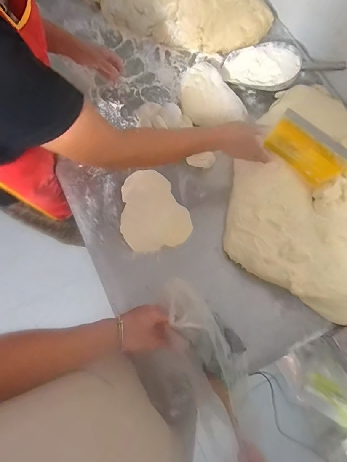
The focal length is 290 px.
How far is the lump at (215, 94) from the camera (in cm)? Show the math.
Endpoints: (181, 109), (246, 109)
Actual span ≈ 16.9 cm
Span in the image = 246 - 181 = 65 px
Distance = focal length × actual span / span in the image = 290 × 16.9 / 65 = 75.4 cm
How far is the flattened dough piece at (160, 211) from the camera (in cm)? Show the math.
Endpoints: (150, 169), (150, 252)
Actual span ≈ 20.3 cm
Span in the image = 252 - 169 = 83 px
Distance = focal length × actual span / span in the image = 290 × 20.3 / 83 = 70.9 cm
